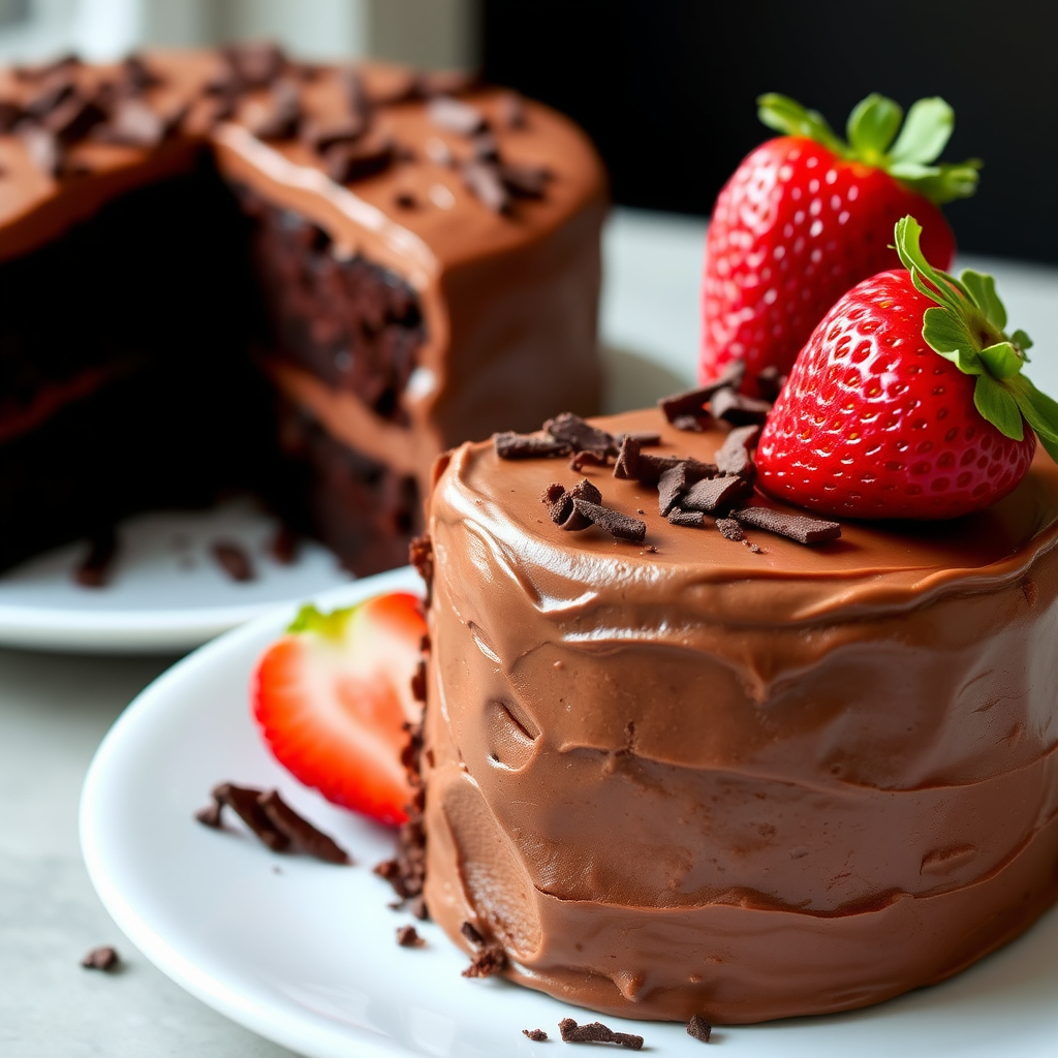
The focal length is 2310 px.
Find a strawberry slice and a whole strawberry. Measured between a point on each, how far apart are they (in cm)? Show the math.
Strawberry slice: at (346, 701), depth ≈ 35.2 cm
Whole strawberry: at (819, 223), depth ≈ 33.2 cm
Gap in the image plane ≈ 9.9 cm
Depth gap = 35.2 - 33.2 = 2.0 cm
Total distance = √(gap in the image plane² + depth gap²) = √(9.9² + 2.0²) = 10.1 cm
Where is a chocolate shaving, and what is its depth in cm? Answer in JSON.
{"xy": [788, 525], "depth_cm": 29.5}
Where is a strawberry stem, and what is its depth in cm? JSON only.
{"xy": [881, 136], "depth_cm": 34.0}
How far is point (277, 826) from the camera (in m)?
0.333
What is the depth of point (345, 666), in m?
0.357
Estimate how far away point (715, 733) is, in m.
0.287
